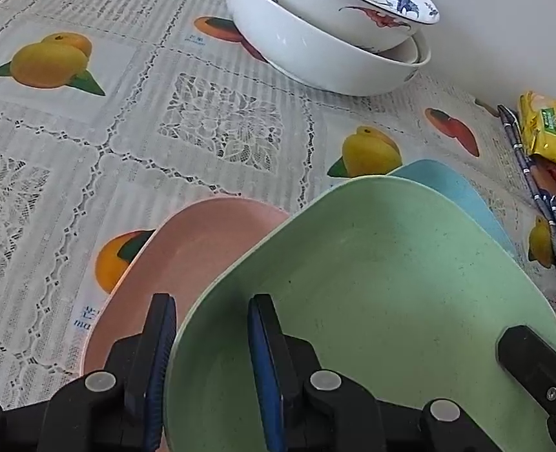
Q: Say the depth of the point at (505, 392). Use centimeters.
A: 14.1 centimeters or so.
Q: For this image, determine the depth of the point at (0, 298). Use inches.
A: Roughly 5.7 inches from the viewpoint.
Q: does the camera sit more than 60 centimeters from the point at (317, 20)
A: nope
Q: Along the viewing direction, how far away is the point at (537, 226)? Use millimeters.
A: Looks like 370 millimeters.
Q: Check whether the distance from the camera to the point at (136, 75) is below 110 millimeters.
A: nope
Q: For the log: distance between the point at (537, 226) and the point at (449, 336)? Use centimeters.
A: Around 30.5 centimeters.
